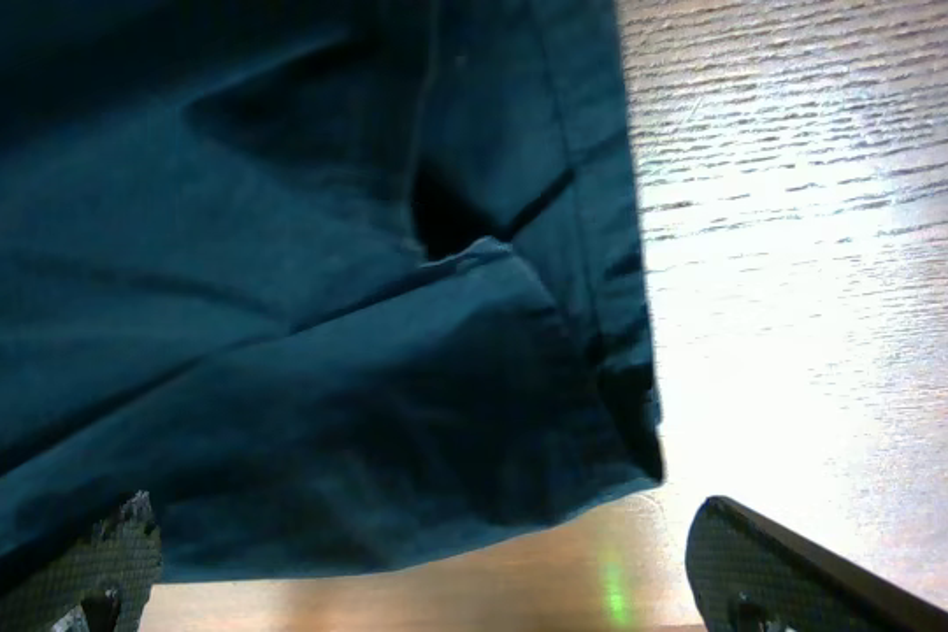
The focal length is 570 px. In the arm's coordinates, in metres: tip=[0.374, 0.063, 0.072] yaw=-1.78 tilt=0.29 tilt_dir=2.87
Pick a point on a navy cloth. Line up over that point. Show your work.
Navy cloth: pixel (255, 269)
Spot straight below the gripper: (429, 254)
Offset right in the picture ≈ -0.048 m
Offset up in the picture ≈ -0.006 m
Picture right, in the arm's axes = (cos(yaw), sin(yaw)) = (cos(-1.78), sin(-1.78)) = (-0.208, -0.978)
Picture up, in the arm's axes = (-sin(yaw), cos(yaw)) = (0.978, -0.208)
Move = offset right × picture right + offset up × picture up = -0.048 × (-0.208, -0.978) + (-0.006) × (0.978, -0.208) = (0.004, 0.048) m
New position = tip + move = (0.374, 0.063) + (0.004, 0.048) = (0.378, 0.111) m
Length of the move = √(0.004² + 0.048²) = 0.048 m
Lined up to begin with (within 0.02 m)? 0.048 ≥ 0.02, so no
